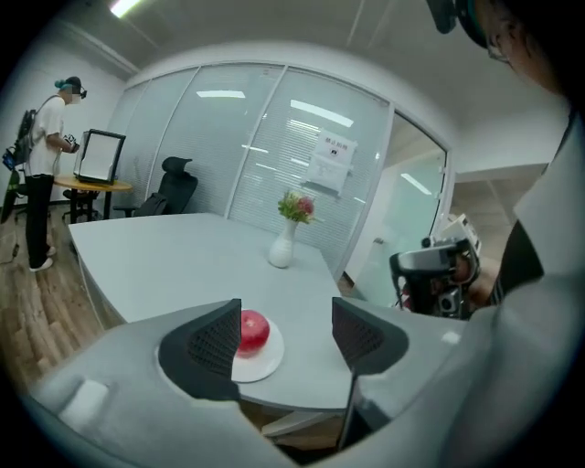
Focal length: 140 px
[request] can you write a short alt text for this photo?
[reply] a wide-angle view of a gripper reaching toward a red apple on a white plate in an office.
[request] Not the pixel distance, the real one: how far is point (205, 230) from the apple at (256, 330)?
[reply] 26.7 in.
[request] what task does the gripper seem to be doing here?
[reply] picking up or placing fruit
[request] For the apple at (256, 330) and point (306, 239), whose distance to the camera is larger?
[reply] Point (306, 239).
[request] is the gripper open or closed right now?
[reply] open
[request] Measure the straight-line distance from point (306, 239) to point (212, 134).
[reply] 51.7 in.
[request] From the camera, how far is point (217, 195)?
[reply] 44.0 in.
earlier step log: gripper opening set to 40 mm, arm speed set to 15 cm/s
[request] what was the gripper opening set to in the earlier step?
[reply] the gripper opening was set to 40 mm.
